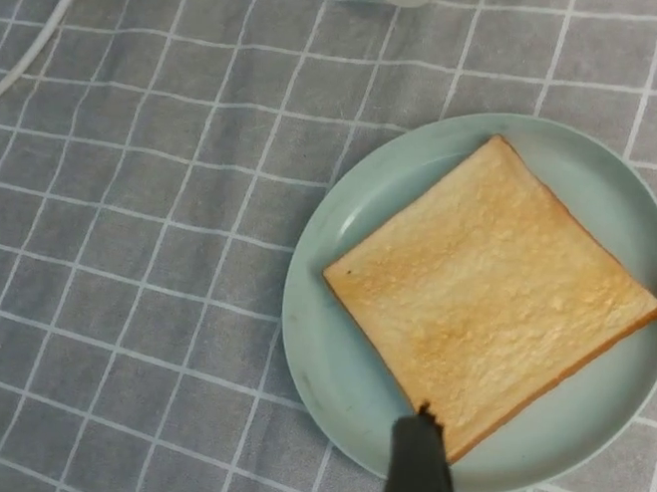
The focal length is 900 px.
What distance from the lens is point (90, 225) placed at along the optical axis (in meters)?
0.549

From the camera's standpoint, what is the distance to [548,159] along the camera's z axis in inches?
17.49

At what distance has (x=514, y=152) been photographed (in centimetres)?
42.4

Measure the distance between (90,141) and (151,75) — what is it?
0.189 feet

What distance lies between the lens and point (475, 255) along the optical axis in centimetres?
40.9

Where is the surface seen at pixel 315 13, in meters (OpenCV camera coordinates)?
(-0.008, -0.139, 0.545)

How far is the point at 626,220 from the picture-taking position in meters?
0.422

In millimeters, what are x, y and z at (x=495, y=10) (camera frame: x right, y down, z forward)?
(91, -128, 496)

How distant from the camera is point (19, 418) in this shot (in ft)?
1.699

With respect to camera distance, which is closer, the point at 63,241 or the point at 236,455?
the point at 236,455

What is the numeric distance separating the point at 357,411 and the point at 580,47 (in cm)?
21.9

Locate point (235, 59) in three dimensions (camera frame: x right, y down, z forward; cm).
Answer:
(-5.7, -11.5, 55.5)

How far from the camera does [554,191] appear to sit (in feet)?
1.442

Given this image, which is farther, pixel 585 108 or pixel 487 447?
pixel 585 108

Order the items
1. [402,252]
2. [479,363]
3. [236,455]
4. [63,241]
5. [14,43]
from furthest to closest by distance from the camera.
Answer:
[14,43] → [63,241] → [236,455] → [402,252] → [479,363]

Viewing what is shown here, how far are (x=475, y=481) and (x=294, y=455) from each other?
0.092 meters

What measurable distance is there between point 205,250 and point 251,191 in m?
0.042

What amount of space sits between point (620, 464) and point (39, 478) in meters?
0.308

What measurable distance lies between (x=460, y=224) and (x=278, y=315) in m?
0.117

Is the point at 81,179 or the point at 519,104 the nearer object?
the point at 519,104

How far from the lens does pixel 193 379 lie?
1.582 ft

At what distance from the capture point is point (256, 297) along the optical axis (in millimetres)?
490

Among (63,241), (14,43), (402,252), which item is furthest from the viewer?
(14,43)
